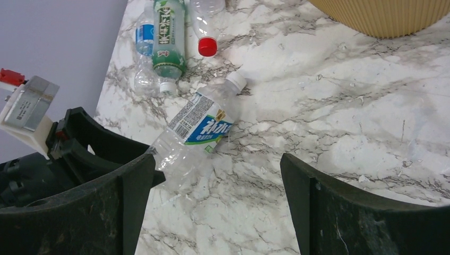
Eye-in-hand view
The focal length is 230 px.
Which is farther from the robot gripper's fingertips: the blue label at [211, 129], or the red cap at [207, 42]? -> red cap
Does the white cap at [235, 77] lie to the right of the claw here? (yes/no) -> yes
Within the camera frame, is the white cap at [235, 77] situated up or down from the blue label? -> up
